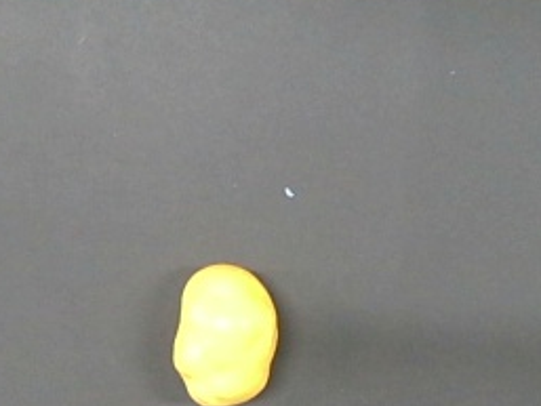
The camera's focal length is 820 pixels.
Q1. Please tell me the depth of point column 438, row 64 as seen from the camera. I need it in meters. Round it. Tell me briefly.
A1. 0.54 m from the camera.

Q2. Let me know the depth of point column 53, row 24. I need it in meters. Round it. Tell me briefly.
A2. Maybe 0.54 m.

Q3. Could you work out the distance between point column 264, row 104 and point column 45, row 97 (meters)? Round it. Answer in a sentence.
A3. I'd say 0.14 m.

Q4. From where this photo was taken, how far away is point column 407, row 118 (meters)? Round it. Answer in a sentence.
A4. The depth is 0.54 m.

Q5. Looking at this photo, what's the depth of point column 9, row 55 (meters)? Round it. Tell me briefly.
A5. Roughly 0.54 m from the viewpoint.

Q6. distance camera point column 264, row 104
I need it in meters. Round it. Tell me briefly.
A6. Estimated at 0.54 m.

